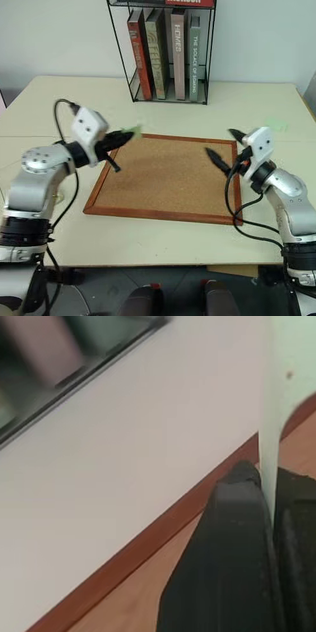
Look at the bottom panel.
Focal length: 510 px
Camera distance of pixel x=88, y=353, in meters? 0.498
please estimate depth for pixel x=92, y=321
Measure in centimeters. 48.2
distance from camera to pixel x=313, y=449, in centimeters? 27.9
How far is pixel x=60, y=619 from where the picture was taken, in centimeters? 26.7
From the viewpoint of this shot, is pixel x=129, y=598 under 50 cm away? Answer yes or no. yes
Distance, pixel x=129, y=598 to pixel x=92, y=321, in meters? 0.308
